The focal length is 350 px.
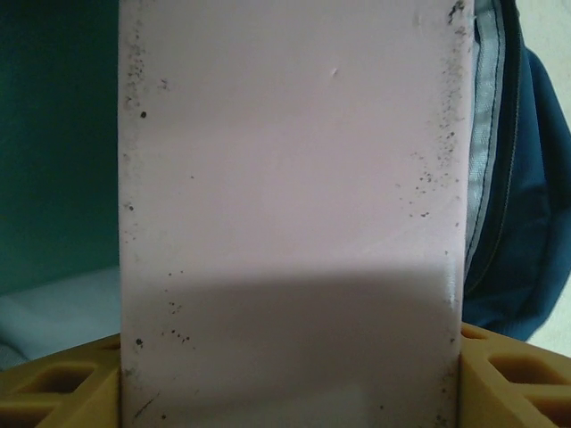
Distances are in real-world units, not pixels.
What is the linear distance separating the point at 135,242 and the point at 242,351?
29 millimetres

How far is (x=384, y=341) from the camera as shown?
0.219 ft

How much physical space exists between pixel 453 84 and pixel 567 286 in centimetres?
26.8

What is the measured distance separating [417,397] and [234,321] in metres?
0.039

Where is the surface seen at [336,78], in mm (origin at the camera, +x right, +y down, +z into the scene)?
(10, -25, 65)

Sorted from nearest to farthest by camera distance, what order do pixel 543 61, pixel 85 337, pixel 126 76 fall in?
pixel 126 76 < pixel 85 337 < pixel 543 61

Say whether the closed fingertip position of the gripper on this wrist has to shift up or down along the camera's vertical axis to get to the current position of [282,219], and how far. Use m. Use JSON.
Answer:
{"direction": "up", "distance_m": 0.033}

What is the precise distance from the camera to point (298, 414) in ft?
0.220

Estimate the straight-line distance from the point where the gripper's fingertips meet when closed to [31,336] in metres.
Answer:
0.118

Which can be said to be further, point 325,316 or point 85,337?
point 85,337

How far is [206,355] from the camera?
6.6 cm

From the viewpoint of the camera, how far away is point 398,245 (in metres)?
0.066

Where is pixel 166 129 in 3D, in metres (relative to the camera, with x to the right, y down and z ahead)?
(-0.021, -0.015, 0.064)

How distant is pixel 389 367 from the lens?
6.7 centimetres

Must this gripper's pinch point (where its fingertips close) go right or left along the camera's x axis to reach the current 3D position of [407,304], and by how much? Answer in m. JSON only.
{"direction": "right", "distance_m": 0.023}

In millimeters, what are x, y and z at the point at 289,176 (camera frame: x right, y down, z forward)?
(1, -6, 65)

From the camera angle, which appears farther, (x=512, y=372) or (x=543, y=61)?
(x=543, y=61)

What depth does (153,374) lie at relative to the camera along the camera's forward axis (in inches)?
2.59

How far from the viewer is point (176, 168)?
64 millimetres

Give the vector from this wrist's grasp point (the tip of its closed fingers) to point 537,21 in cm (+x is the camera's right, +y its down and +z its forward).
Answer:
(23.5, -20.9, 22.3)

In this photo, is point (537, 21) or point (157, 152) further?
point (537, 21)

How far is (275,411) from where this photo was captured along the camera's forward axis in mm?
67

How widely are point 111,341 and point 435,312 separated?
0.236 ft

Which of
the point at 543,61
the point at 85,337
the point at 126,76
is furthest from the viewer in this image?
the point at 543,61

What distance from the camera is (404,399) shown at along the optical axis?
0.067 m

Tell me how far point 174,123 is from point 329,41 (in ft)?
0.107
